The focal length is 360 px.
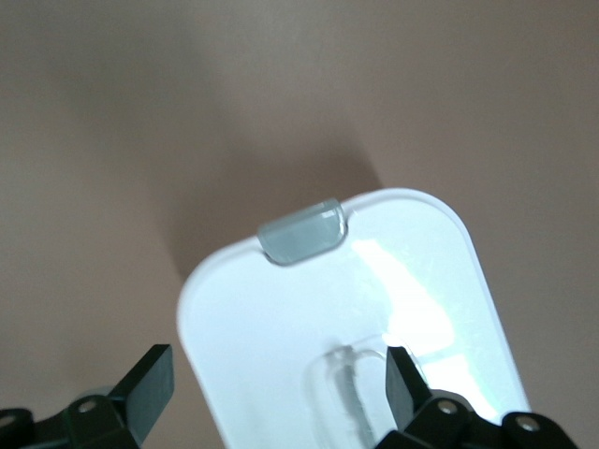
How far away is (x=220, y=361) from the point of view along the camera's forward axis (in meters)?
0.288

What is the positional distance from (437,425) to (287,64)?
1.303 feet

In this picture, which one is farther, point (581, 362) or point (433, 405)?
point (581, 362)

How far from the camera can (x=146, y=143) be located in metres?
0.419

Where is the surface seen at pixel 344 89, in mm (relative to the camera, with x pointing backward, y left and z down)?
(-412, -48, -159)

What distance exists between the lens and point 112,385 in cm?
44.9

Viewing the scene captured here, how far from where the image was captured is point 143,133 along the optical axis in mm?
418

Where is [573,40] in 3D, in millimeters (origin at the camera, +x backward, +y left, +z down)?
(-404, -304, -211)

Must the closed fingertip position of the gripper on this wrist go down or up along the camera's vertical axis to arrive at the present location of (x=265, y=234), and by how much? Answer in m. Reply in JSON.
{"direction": "up", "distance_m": 0.058}

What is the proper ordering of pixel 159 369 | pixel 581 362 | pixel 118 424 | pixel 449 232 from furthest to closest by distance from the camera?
pixel 581 362, pixel 449 232, pixel 159 369, pixel 118 424

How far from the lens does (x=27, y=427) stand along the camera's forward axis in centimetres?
9.9

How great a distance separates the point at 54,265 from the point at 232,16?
1.181 ft

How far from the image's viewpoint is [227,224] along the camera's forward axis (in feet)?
1.407

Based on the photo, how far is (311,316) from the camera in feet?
0.924

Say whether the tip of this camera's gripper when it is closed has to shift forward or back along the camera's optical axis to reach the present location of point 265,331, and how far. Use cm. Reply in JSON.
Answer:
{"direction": "forward", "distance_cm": 12.0}

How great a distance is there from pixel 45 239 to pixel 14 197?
0.060m

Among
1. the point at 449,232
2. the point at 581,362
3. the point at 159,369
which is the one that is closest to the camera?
the point at 159,369

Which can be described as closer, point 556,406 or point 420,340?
point 420,340

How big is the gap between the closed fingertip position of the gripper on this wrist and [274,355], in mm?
129

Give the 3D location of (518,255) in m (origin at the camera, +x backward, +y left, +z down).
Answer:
(-0.430, -0.258, 0.033)

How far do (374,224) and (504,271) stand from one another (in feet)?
0.838

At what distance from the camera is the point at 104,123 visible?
417 mm

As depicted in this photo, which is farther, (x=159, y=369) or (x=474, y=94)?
(x=474, y=94)

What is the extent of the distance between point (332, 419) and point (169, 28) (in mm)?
434

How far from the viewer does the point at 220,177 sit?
0.423m

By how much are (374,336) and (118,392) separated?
0.207 meters

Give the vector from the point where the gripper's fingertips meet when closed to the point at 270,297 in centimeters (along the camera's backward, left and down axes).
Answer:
(-11.5, 1.5, -0.9)
